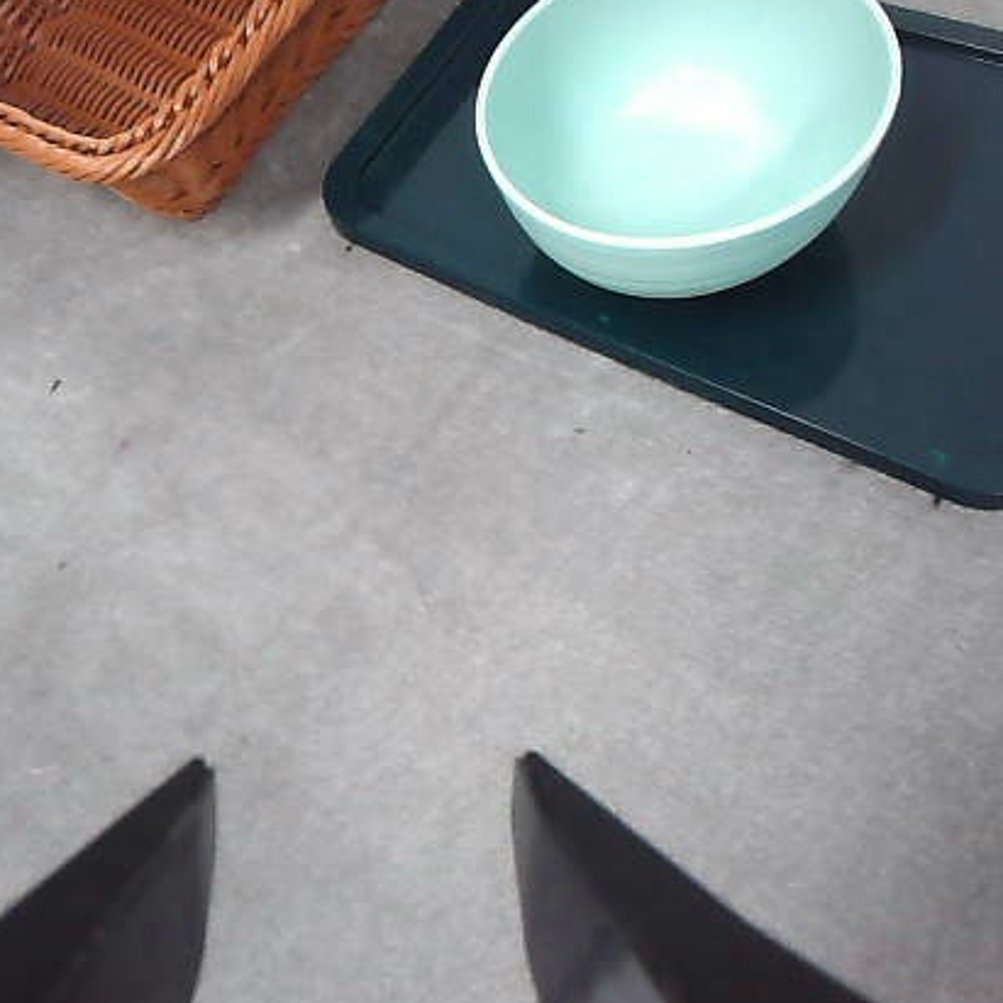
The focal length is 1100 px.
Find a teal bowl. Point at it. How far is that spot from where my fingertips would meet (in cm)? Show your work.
Where the fingertips would meet: pixel (367, 792), depth ≈ 12.3 cm
Teal bowl: pixel (689, 106), depth ≈ 38.1 cm
Ahead = object depth - fingertip depth = 38.1 - 12.3 = 25.8 cm
Right of the fingertips ≈ 11.3 cm
Down from the fingertips ≈ -17.6 cm
Total distance = sqrt(ahead^2 + right^2 + down^2) = sqrt(25.8^2 + 11.3^2 + (-17.6)^2) = 33.2 cm
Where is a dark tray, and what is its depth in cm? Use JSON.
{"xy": [938, 342], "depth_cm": 32.8}
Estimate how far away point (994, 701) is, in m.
0.286
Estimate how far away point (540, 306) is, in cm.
37.1
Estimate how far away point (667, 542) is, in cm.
32.7
